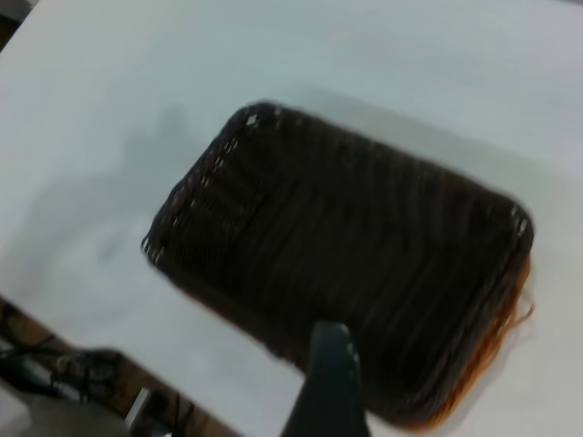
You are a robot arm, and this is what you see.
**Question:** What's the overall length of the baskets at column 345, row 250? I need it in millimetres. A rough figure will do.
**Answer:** 323 millimeters

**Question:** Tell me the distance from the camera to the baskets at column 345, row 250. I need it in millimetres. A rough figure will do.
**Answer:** 640 millimeters

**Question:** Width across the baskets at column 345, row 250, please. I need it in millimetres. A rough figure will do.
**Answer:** 204 millimeters

